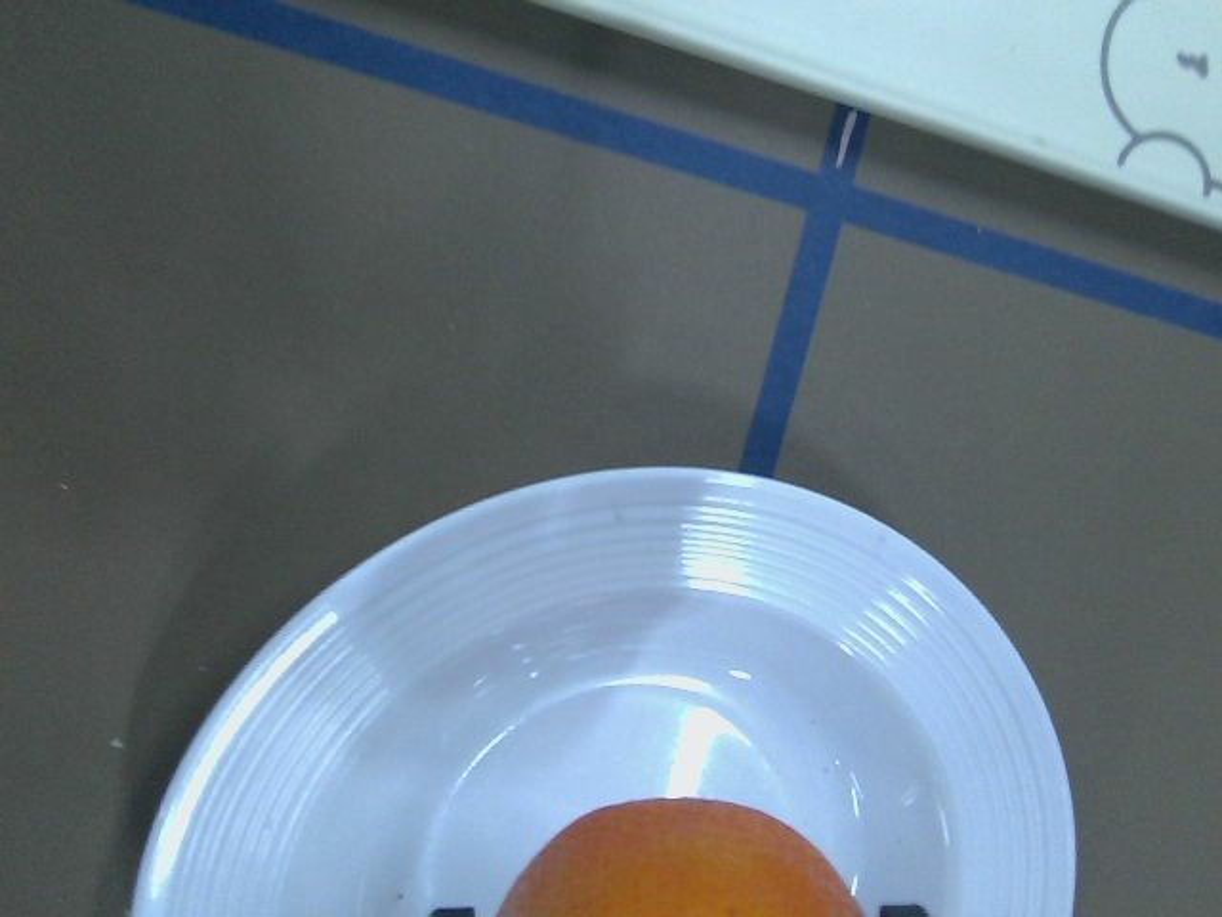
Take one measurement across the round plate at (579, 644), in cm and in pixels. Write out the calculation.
True size ≈ 18.3 cm
Edges: (228, 692), (1037, 692)
Apparent size = 1037 − 228 = 809 px
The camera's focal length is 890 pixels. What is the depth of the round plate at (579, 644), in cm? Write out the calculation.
Distance from the camera = focal length × true size / apparent size = 890 × 18.3 / 809 = 20.1 cm
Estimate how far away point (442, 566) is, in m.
0.185
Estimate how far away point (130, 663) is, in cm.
20.7
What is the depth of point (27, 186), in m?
0.192
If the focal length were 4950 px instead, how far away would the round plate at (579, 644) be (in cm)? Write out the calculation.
Distance from the camera = focal length × true size / apparent size = 4950 × 18.3 / 809 = 112.0 cm
